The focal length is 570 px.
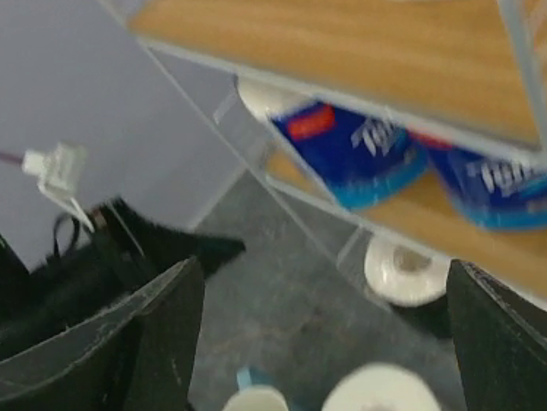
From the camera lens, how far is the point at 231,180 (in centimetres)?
91.6

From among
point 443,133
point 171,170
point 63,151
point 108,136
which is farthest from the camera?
point 171,170

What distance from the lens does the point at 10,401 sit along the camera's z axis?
0.219ft

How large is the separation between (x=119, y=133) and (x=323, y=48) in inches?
24.57

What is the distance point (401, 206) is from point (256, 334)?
0.384 m

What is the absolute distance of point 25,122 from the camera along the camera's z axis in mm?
757

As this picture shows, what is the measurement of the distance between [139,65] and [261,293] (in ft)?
1.171

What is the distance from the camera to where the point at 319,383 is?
0.640 meters

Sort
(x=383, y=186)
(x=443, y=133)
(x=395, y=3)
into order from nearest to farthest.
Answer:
(x=443, y=133) < (x=395, y=3) < (x=383, y=186)

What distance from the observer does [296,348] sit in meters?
0.682

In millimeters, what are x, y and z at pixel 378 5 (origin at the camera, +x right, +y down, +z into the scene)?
(48, -91, 254)

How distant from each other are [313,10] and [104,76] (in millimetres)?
572

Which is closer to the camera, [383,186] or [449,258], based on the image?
[449,258]

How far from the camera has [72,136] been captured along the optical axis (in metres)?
0.797

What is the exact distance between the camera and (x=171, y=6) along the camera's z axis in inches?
14.38

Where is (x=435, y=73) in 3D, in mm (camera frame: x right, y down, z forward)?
(62, -50, 212)

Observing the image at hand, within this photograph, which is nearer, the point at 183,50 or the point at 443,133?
the point at 443,133

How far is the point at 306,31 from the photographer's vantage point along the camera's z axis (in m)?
0.273

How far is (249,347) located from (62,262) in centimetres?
30.9

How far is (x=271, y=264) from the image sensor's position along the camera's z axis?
2.541ft

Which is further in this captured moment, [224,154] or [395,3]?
[224,154]

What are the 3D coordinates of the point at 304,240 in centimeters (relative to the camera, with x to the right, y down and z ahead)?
(4.3, 4.7, 76.5)

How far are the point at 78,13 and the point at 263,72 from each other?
544 mm
